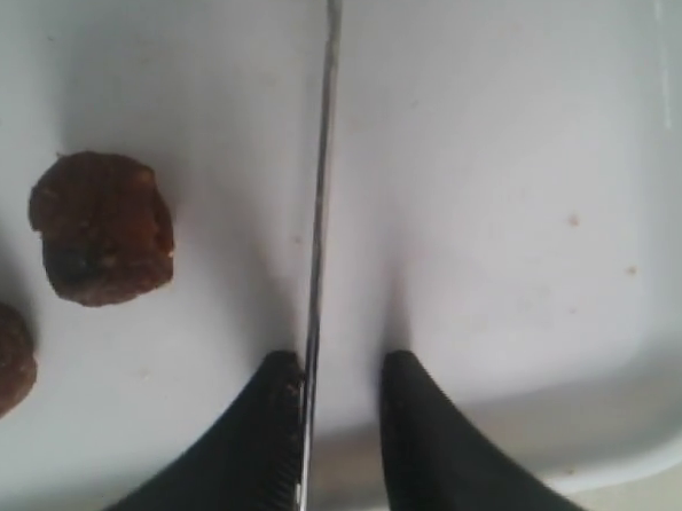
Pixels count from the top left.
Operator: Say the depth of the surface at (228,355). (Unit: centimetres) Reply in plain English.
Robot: The range from the camera to the surface at (228,355) is 11.8 centimetres.
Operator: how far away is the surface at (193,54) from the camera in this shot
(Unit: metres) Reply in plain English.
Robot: The surface at (193,54) lies at roughly 0.103 metres from the camera.
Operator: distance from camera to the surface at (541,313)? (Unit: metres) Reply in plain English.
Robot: In camera coordinates, the surface at (541,313) has a depth of 0.117 metres.
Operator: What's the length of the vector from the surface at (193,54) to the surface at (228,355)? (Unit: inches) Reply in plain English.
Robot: The segment joining the surface at (193,54) and the surface at (228,355) has a length of 2.3 inches.
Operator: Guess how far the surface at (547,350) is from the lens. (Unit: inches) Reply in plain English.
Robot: From the lens, the surface at (547,350) is about 4.7 inches away.
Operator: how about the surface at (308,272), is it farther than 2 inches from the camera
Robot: yep
